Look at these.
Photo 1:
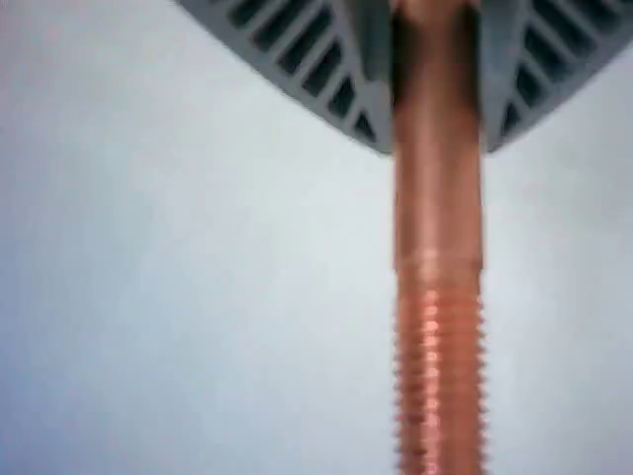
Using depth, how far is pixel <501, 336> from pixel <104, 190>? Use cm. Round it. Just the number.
17
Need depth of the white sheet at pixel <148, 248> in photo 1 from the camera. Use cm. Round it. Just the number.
17
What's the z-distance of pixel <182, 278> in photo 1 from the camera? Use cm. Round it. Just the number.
17
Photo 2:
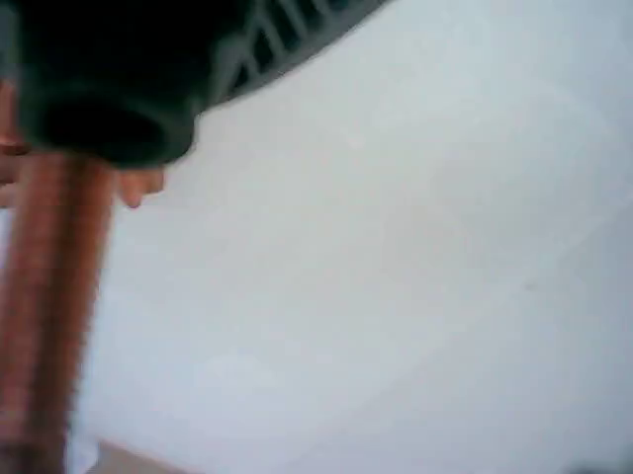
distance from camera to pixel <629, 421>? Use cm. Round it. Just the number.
21
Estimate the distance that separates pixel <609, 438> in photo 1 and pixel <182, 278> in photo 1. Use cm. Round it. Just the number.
23
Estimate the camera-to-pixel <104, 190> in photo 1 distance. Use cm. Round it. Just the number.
15
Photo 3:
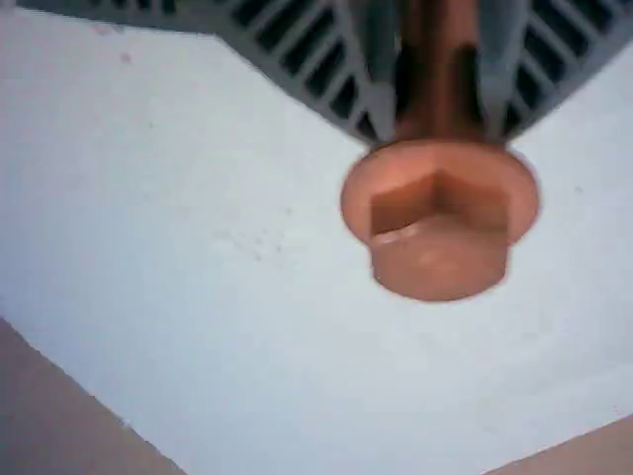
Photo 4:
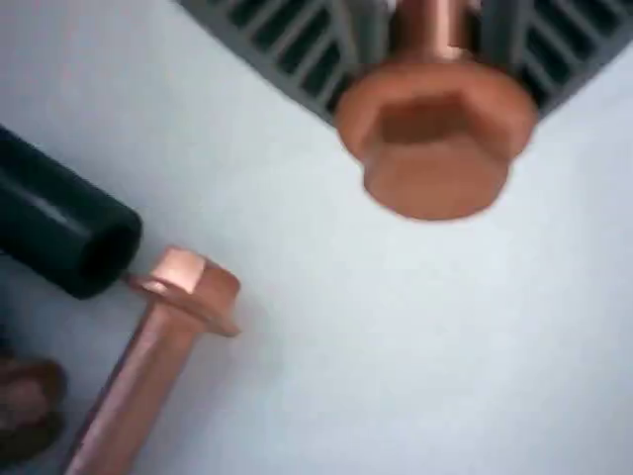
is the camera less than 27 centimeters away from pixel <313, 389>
Yes
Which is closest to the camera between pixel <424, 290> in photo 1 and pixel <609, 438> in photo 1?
pixel <424, 290> in photo 1
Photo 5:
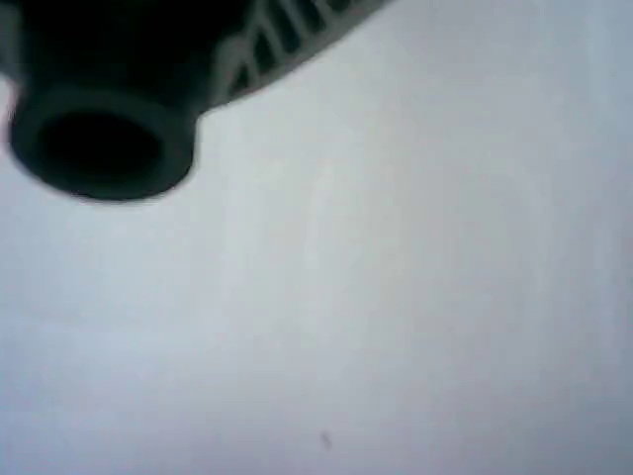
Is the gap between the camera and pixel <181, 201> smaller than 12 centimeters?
No
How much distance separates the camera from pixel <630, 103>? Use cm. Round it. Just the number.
19
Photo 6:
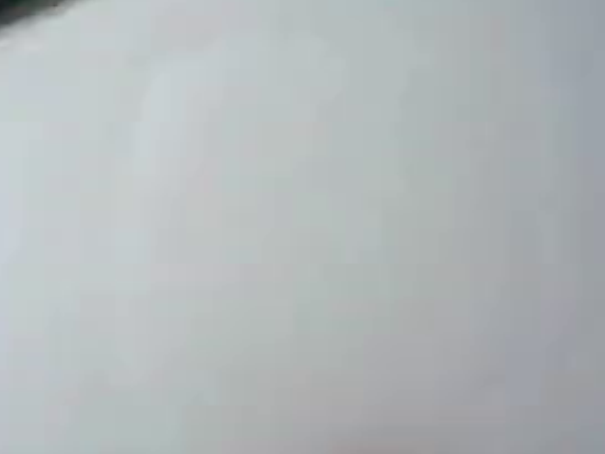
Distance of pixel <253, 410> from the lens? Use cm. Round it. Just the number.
27
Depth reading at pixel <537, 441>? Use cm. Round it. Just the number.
28
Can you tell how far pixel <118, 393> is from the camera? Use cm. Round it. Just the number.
26
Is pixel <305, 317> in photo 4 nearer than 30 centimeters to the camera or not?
Yes
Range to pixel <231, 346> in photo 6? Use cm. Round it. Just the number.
27
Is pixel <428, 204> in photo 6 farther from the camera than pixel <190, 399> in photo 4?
Yes
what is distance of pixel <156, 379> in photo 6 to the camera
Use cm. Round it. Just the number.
26
